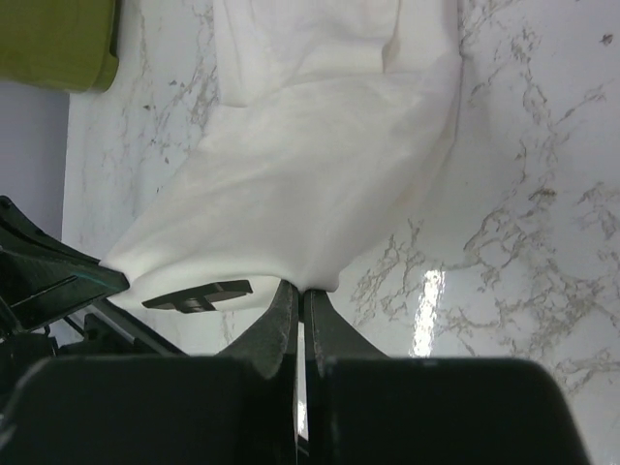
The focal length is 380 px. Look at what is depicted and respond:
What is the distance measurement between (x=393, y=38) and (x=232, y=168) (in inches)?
5.96

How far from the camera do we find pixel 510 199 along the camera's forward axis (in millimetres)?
219

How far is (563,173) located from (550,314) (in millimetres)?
77

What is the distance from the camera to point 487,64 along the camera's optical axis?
0.23m

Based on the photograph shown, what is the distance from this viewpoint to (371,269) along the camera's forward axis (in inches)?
10.98

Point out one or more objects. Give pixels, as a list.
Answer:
- cloth [310, 184]

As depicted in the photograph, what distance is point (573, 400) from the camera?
7.90 inches

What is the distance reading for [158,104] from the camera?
47.1 centimetres

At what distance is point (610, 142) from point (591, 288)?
75mm

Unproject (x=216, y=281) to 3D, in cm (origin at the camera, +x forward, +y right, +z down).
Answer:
(18.4, -4.4, 2.3)

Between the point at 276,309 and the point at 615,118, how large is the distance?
0.20 meters

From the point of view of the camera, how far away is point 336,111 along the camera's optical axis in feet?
0.87

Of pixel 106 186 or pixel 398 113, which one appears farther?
pixel 106 186

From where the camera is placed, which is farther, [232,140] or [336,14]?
[232,140]

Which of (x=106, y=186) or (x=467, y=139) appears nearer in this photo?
(x=467, y=139)

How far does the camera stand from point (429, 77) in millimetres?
235

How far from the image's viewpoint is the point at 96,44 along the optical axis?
51.0 centimetres

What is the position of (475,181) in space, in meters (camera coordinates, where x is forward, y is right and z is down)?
(0.231, 0.103, -0.032)
